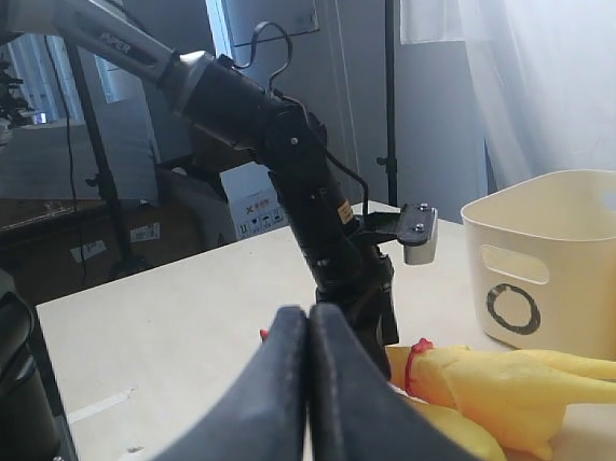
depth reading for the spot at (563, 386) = 0.4m.
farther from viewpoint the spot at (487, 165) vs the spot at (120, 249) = The spot at (120, 249).
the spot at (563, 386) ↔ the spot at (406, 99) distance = 1.2m.
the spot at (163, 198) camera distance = 2.1m.
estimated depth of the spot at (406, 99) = 1.5m.
